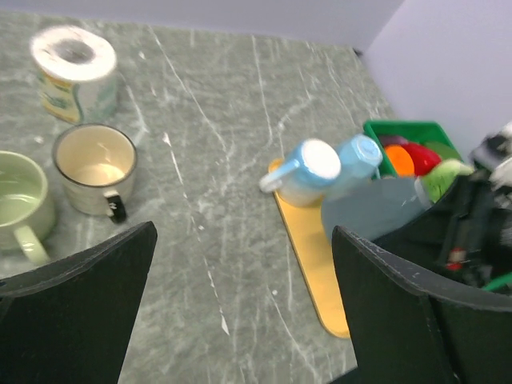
Carrying the cream mug located at x=94, y=156 to the yellow tray located at x=302, y=222 means a horizontal move to the right in the frame.
Left/right direction to push the yellow tray located at x=302, y=222 to the green mug located at x=26, y=218: left.
In image terms, the vertical direction the cream mug located at x=94, y=156 must move to reach the green mug located at x=26, y=218 is down.
